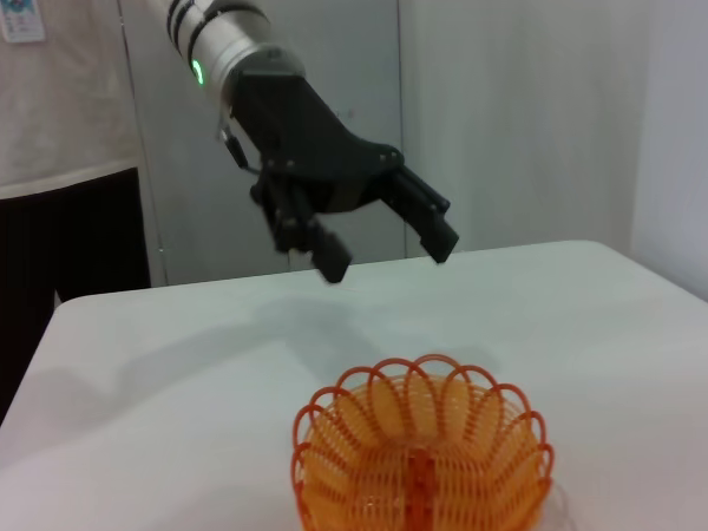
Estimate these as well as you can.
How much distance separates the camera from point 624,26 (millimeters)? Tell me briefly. The camera is 801 millimetres from point 624,26.
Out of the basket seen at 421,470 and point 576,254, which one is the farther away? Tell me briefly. My answer is point 576,254.
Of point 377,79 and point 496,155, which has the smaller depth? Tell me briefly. point 496,155
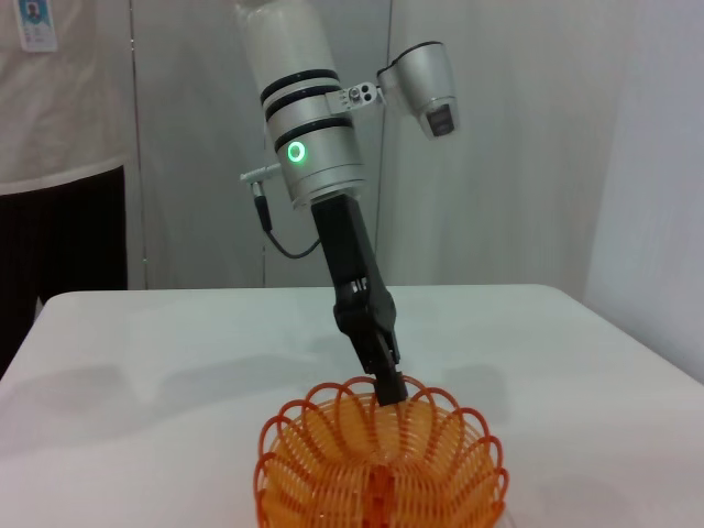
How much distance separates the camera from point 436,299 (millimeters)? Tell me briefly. The camera is 781 millimetres from point 436,299.
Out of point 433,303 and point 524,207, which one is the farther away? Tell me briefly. My answer is point 524,207.
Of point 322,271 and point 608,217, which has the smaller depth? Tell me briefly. point 608,217
